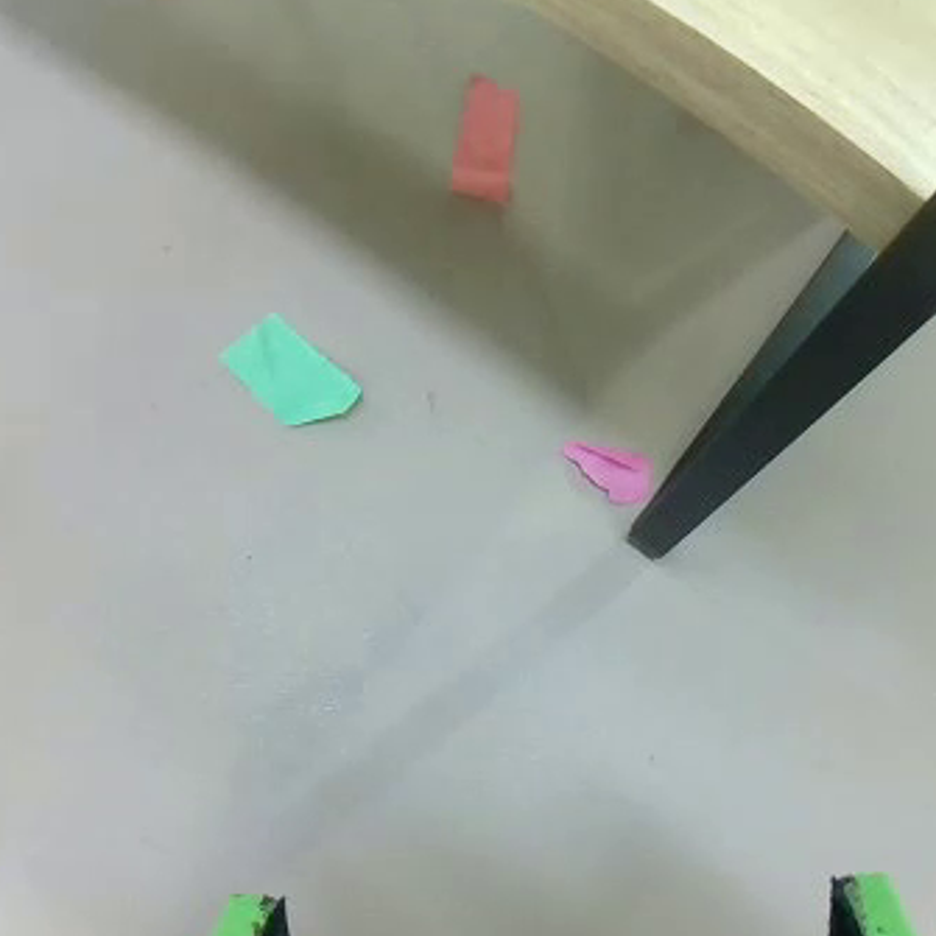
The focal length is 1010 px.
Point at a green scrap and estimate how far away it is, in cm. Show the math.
Location: (289, 373)
Opposite edges: (261, 407), (319, 349)
Size in pixels = sqrt((319 - 261)^2 + (407 - 349)^2) = 82 px
True size: about 2.2 cm
Depth = focal length * true size / size in pixels = 1010 * 2.2 / 82 = 27.1 cm
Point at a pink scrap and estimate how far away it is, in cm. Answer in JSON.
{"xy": [607, 470], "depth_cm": 27.1}
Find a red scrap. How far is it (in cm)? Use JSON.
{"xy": [484, 138], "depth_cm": 28.7}
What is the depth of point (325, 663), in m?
0.257
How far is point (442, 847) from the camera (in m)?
0.253
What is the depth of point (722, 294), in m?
0.284
